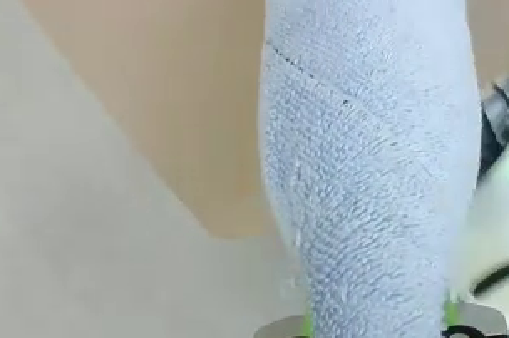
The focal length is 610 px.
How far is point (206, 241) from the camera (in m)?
1.494
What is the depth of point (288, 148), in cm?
13.7
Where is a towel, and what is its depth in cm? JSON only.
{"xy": [370, 97], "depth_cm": 13.4}
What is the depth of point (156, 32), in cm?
49.4
